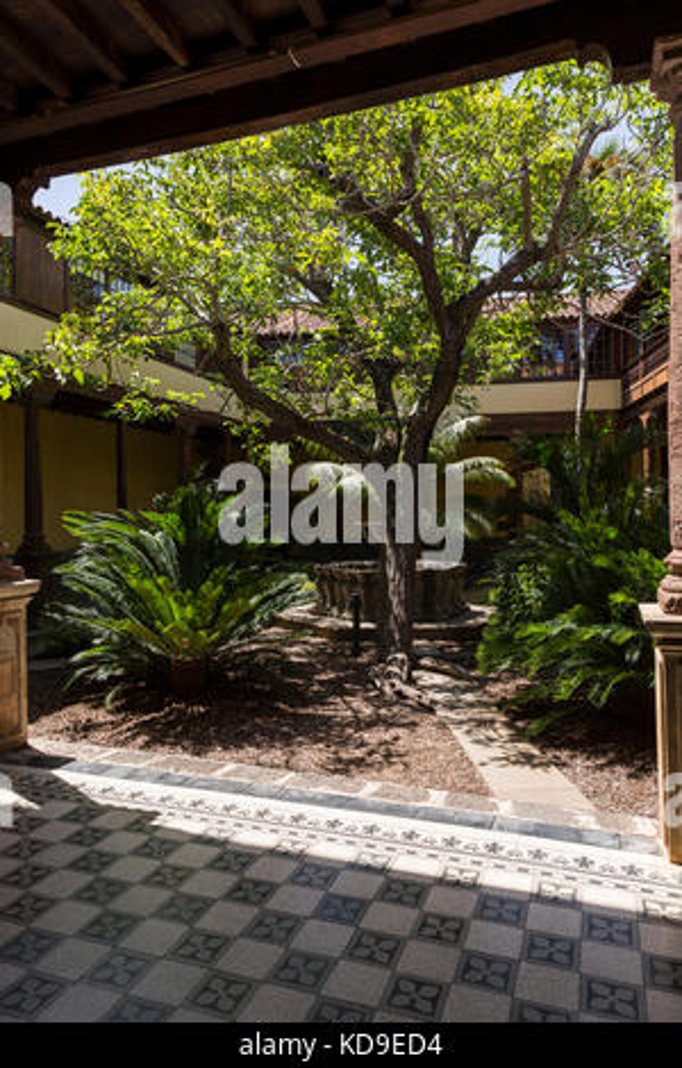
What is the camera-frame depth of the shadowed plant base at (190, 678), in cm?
564.5
